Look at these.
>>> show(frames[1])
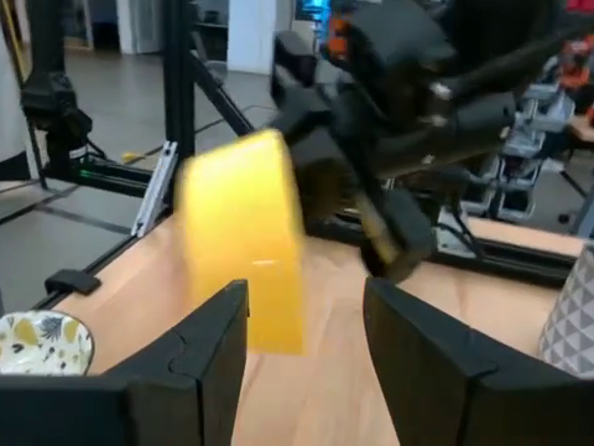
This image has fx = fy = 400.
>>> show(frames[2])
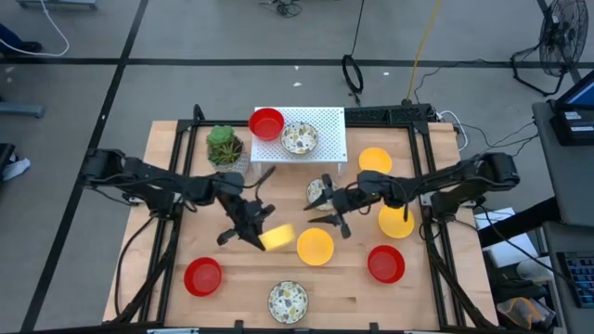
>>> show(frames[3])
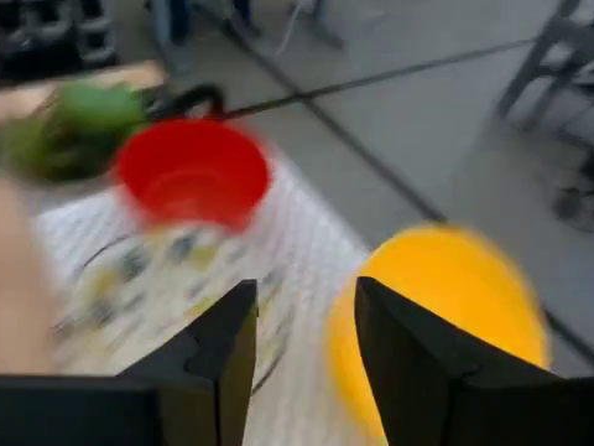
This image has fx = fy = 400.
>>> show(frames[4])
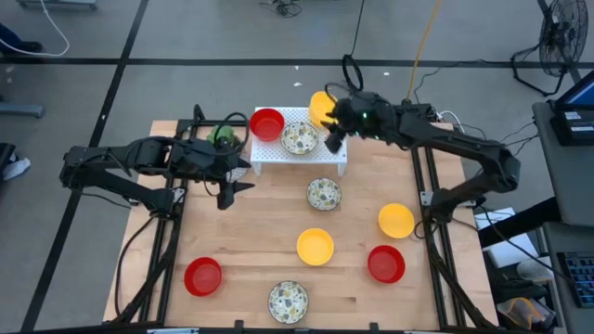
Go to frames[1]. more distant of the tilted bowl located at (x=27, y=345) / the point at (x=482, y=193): The point at (x=482, y=193)
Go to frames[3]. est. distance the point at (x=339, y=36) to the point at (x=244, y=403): 2.97 m
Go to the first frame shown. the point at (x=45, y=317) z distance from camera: 0.32 m
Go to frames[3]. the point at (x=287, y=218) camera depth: 0.34 m
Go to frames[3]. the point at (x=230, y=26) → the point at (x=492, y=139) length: 1.79 m
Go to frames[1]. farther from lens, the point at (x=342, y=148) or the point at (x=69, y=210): The point at (x=69, y=210)
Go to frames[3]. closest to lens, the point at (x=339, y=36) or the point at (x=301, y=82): The point at (x=301, y=82)
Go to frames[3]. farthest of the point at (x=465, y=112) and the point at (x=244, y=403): The point at (x=465, y=112)
